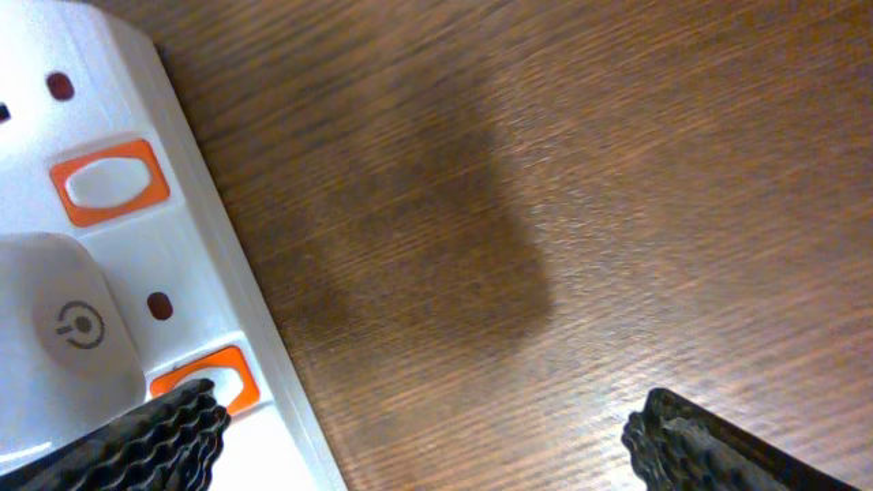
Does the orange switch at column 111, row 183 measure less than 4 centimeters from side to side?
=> Yes.
